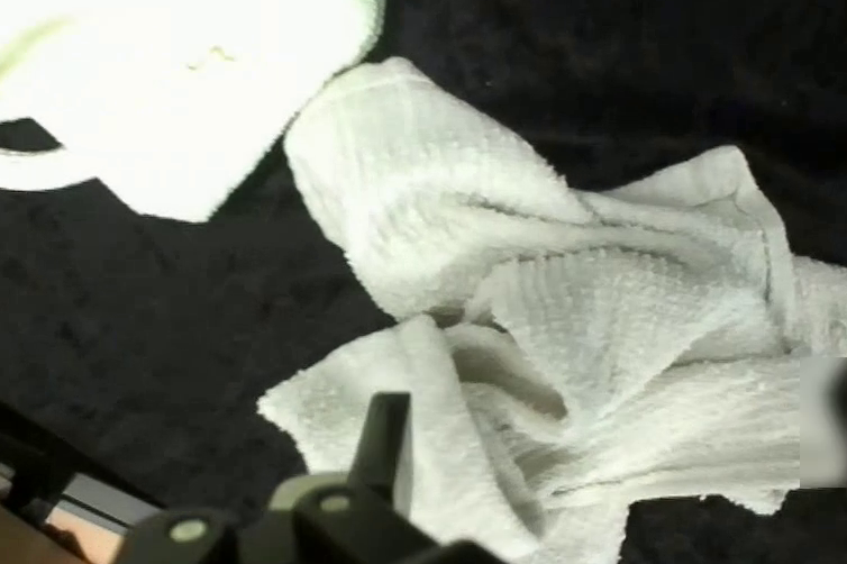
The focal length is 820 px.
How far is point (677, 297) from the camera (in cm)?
24.7
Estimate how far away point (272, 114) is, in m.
0.265
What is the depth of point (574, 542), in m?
0.300
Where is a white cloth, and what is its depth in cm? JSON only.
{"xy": [618, 317], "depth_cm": 24.4}
